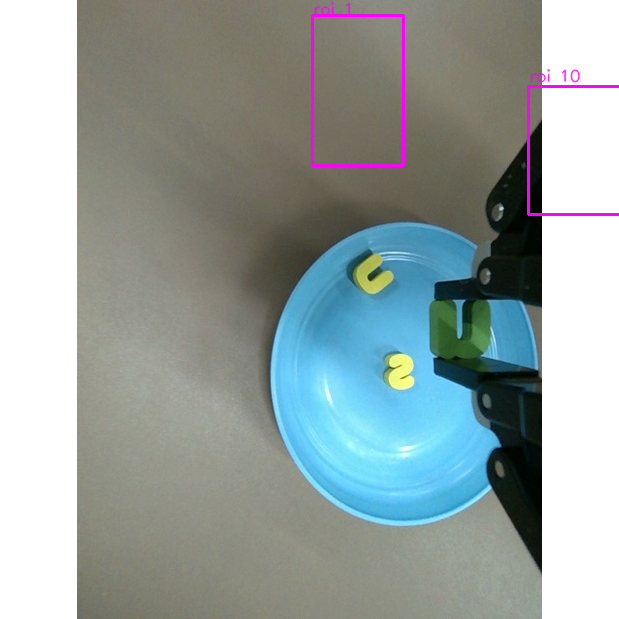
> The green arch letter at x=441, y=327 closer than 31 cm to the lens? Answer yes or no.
yes
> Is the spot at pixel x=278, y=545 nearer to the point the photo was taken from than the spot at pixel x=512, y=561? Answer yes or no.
yes
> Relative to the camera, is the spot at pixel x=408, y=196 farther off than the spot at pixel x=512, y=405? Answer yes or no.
yes
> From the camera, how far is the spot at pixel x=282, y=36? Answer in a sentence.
The distance between the lens and the spot at pixel x=282, y=36 is 26.1 cm.
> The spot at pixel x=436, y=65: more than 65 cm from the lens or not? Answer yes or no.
no
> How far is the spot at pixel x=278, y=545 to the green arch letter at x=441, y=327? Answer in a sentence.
The vector from the spot at pixel x=278, y=545 to the green arch letter at x=441, y=327 has a length of 18.4 cm.
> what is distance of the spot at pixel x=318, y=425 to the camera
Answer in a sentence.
The spot at pixel x=318, y=425 lies at roughly 23.9 cm from the camera.
